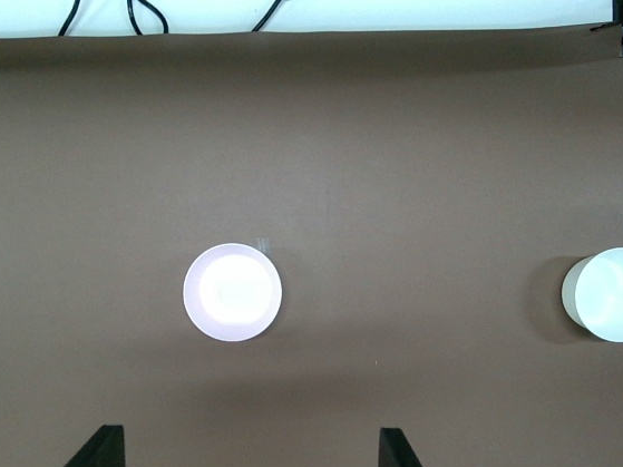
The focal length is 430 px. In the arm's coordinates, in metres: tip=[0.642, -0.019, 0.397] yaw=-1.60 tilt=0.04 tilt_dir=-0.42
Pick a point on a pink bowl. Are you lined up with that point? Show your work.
Pink bowl: pixel (233, 291)
Where the gripper would land: (268, 305)
Offset right in the image: about -0.047 m
Offset up in the image: about 0.019 m
Image right, in the arm's axes = (cos(yaw), sin(yaw)) = (cos(-1.60), sin(-1.60)) = (-0.029, -1.000)
Image up, in the arm's axes = (-sin(yaw), cos(yaw)) = (1.000, -0.029)
Move = offset right * image right + offset up * image up = -0.047 * (-0.029, -1.000) + 0.019 * (1.000, -0.029) = (0.020, 0.046) m
Target = tip + move = (0.642, -0.019) + (0.020, 0.046) = (0.662, 0.027) m
Length of the move = sqrt(0.020^2 + 0.046^2) = 0.050 m
Lined up (within 0.02 m)? 0.050 >= 0.02, so no
